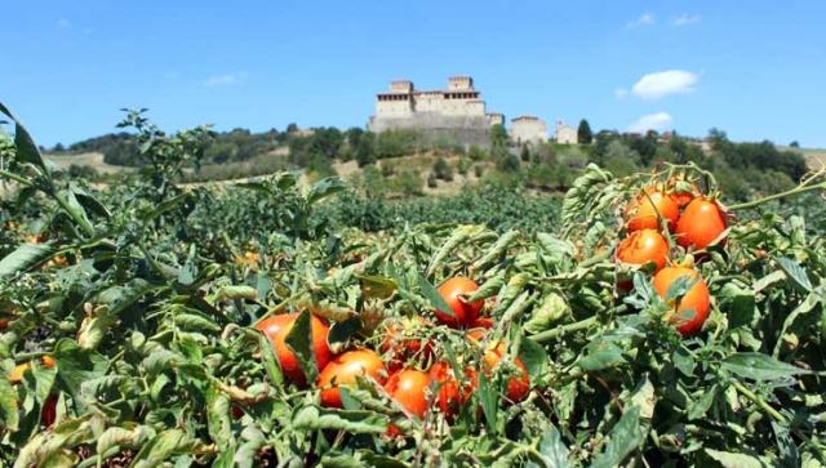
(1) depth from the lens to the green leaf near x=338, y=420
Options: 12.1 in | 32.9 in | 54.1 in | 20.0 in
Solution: 32.9 in
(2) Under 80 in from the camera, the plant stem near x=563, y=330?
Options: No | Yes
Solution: Yes
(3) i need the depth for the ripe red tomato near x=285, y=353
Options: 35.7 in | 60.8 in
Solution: 35.7 in
